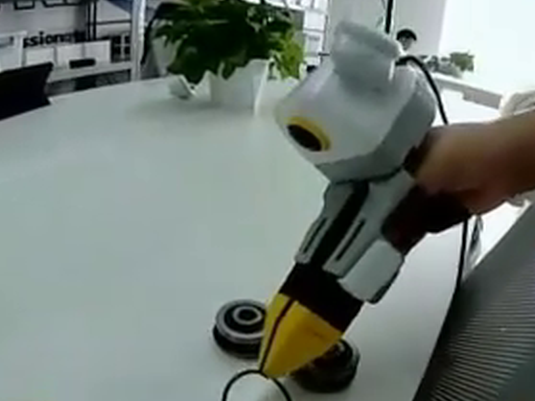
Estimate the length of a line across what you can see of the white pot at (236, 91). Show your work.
True size ≈ 12.6 cm
Edges: (211, 86), (263, 86)
Size in pixels = 263 - 211 = 52 px
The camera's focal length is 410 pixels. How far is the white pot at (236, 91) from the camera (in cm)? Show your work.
Distance from the camera = focal length · true size / size in pixels = 410 · 12.6 / 52 = 99.3 cm
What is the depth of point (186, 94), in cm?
106.0
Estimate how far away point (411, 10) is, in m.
5.054
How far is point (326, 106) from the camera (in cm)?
20.1
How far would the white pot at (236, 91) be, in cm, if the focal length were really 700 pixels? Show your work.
Distance from the camera = focal length · true size / size in pixels = 700 · 12.6 / 52 = 169.6 cm
